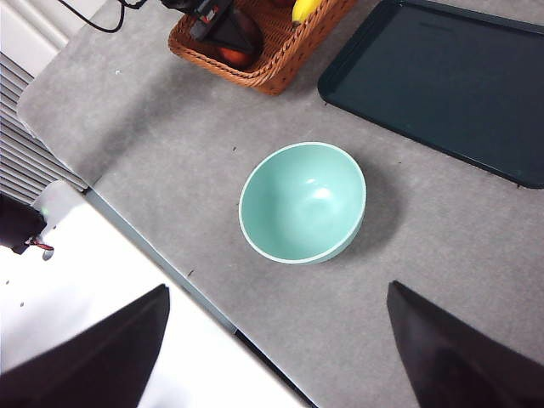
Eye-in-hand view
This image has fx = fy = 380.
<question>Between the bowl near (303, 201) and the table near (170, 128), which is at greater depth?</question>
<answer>table</answer>
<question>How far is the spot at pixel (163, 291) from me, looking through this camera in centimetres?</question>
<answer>11.7</answer>
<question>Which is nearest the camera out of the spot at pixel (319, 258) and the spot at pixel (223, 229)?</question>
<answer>spot at pixel (319, 258)</answer>
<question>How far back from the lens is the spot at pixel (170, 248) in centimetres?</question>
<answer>44.2</answer>
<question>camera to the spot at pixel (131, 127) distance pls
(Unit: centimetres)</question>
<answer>55.8</answer>
